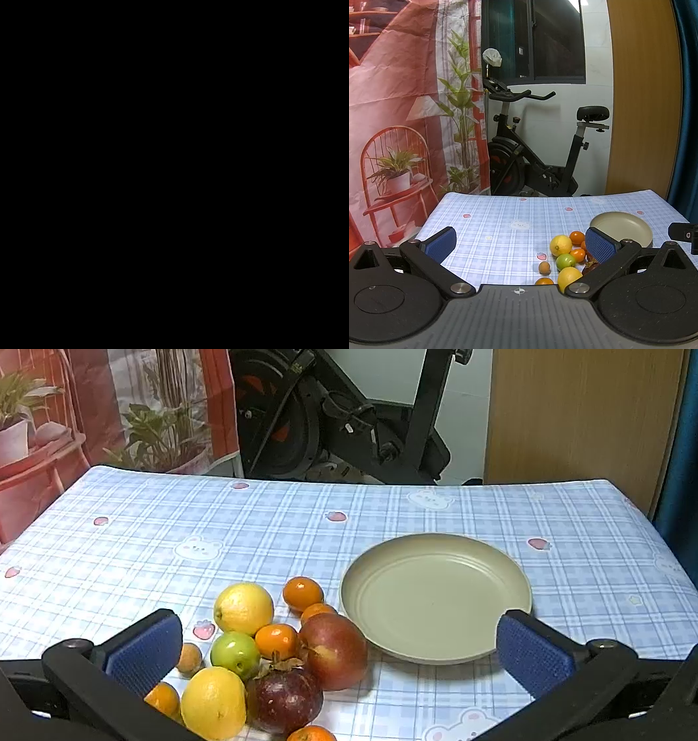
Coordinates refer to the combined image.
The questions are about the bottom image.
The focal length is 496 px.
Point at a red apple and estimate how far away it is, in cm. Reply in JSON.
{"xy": [338, 650], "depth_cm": 40.0}
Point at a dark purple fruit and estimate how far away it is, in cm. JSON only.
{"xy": [284, 697], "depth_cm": 35.9}
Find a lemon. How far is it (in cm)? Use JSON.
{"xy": [243, 609], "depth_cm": 44.7}
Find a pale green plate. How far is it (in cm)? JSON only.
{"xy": [436, 596], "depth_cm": 51.3}
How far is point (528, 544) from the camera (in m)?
0.59
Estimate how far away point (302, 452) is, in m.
1.56
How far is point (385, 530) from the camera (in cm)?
63.8
